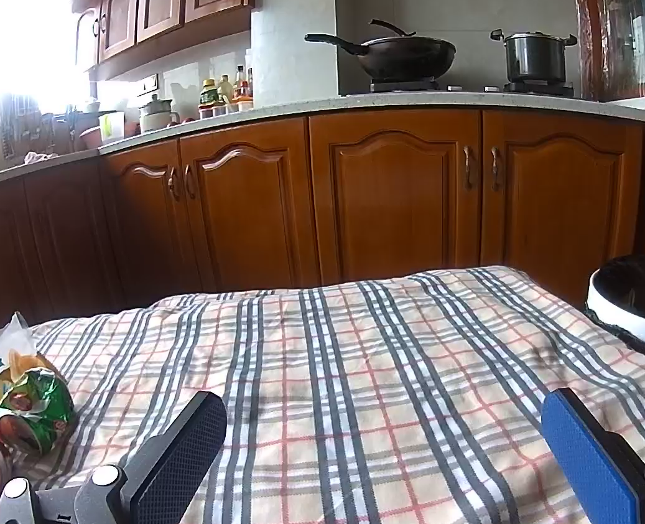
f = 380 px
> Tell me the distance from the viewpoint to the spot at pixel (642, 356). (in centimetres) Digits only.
26.0
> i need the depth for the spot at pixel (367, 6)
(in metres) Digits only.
1.299
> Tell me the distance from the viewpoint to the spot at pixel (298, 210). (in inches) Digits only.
42.8
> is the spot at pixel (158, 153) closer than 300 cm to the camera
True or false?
true
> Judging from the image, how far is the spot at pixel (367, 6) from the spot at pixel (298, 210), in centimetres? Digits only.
93.5
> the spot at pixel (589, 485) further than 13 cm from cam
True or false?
false
